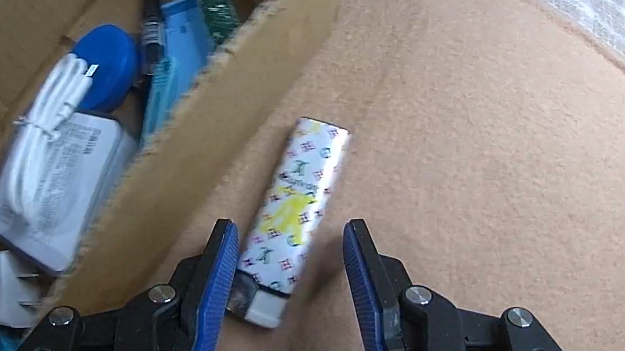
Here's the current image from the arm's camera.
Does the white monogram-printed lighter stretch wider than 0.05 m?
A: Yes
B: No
B
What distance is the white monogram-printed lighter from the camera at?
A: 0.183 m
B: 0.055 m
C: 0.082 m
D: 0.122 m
D
